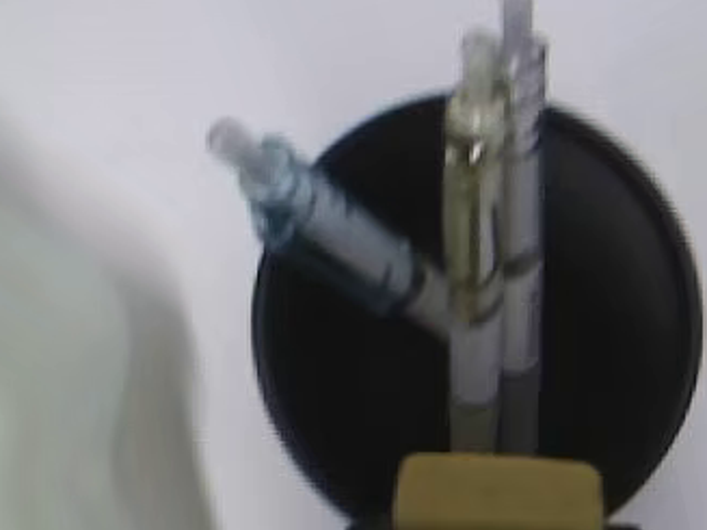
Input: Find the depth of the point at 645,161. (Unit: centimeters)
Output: 29.4
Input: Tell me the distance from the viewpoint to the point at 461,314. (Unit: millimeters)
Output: 210
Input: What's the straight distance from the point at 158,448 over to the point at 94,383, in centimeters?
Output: 4.8
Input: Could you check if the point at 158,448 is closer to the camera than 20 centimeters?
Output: no
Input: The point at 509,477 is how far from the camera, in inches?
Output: 4.4
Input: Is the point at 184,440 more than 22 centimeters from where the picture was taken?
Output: yes
